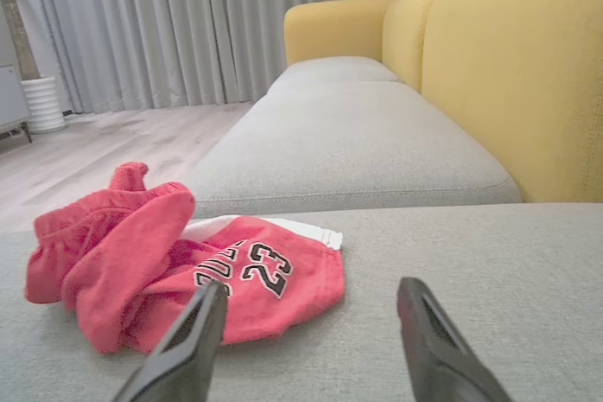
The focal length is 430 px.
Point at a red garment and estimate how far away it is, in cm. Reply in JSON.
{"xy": [122, 262], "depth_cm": 25.1}
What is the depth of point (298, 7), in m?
2.639
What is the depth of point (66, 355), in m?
0.268
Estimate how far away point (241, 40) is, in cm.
333.1
